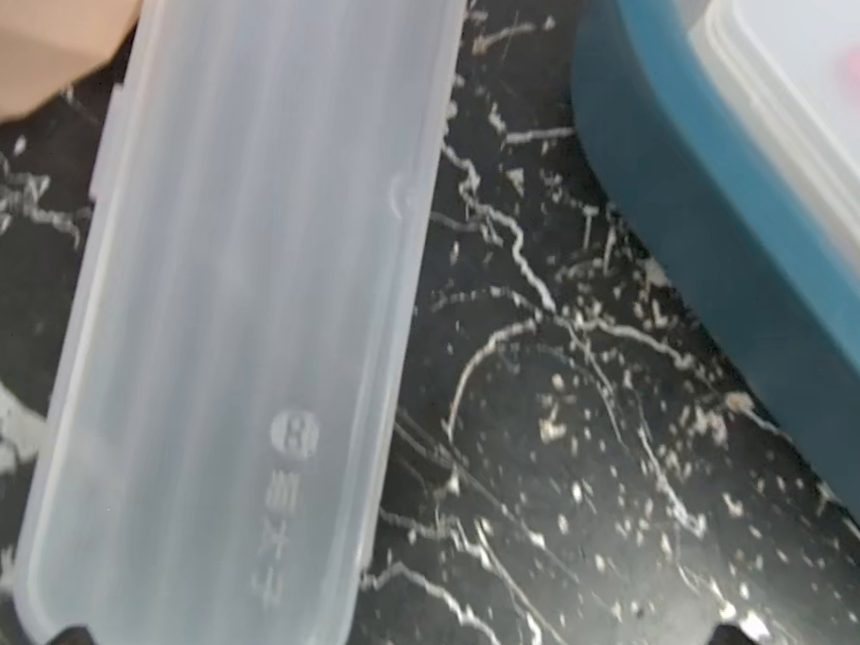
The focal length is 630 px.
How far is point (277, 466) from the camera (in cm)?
14.8
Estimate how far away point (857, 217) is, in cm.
10.6
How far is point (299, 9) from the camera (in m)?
0.161
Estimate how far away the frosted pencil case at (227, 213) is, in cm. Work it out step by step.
Physical size ≈ 8.4 cm
Edges: (92, 188), (422, 251)
Size in the image = √((422 - 92)² + (251 - 188)²) = 336 px
Depth = focal length · physical size / size in the image = 630 · 8.4 / 336 = 15.8 cm
